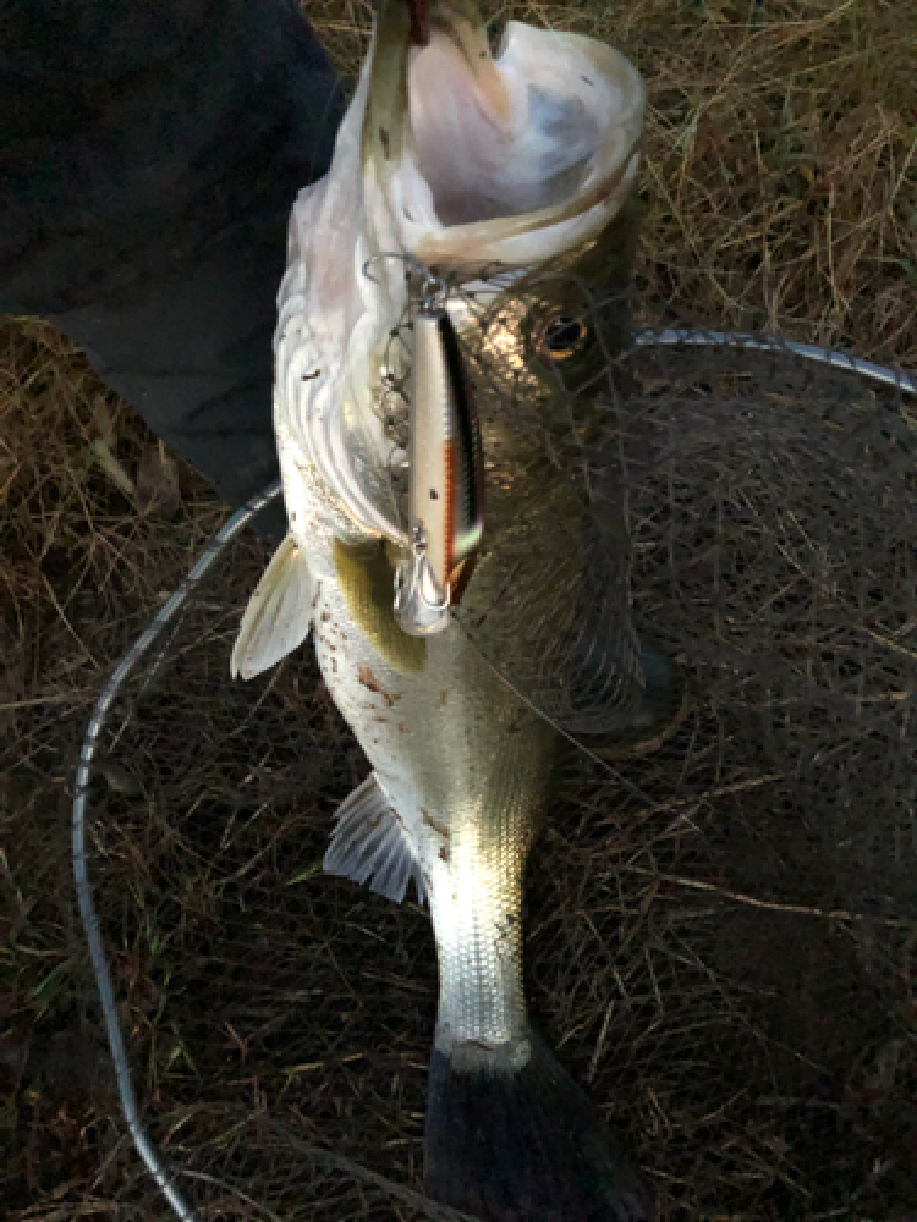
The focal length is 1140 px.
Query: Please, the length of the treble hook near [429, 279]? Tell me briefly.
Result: 2.5 centimeters, roughly.
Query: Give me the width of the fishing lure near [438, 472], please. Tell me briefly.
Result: Something like 2.2 centimeters.
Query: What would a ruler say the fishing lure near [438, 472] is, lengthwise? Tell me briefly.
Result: 10.2 centimeters end to end.
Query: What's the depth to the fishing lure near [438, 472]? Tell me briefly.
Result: I'd estimate 33.2 centimeters.
